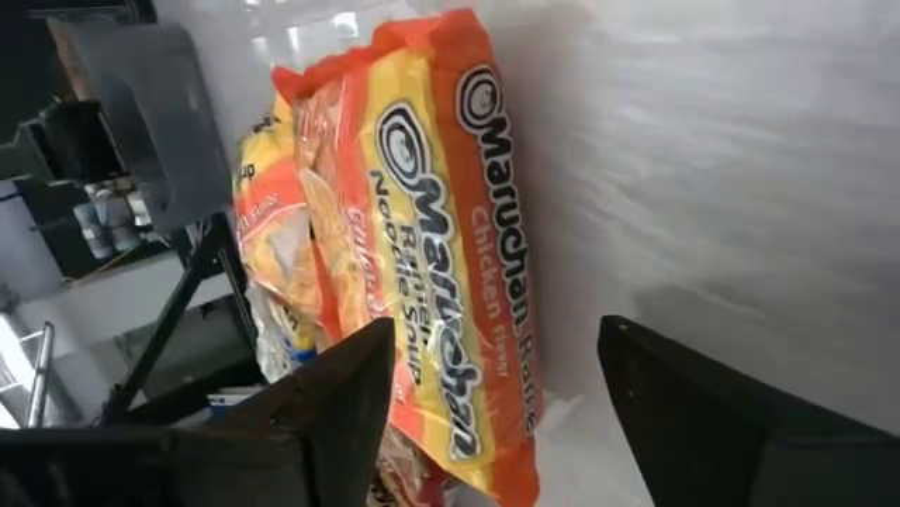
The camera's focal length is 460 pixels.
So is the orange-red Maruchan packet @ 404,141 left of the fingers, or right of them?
Left.

